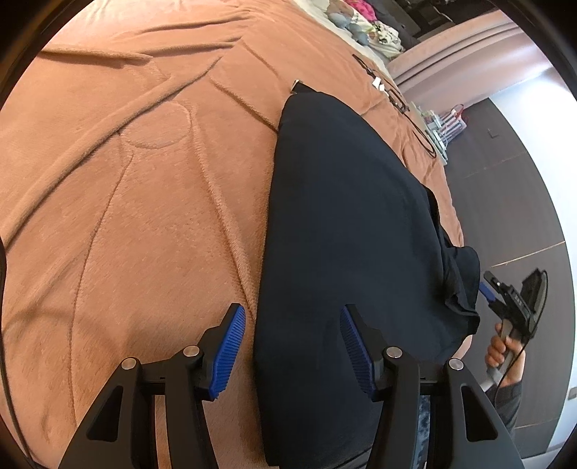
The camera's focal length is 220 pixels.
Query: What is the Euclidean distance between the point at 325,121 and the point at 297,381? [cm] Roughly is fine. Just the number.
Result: 21
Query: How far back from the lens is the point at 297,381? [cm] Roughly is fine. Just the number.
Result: 12
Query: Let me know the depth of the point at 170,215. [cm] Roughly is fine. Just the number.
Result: 11
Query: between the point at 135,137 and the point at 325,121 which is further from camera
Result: point at 325,121
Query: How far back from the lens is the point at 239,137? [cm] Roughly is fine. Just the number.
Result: 15
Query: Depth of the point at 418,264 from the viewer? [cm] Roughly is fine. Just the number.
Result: 22
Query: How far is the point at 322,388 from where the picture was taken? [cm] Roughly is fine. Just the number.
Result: 12
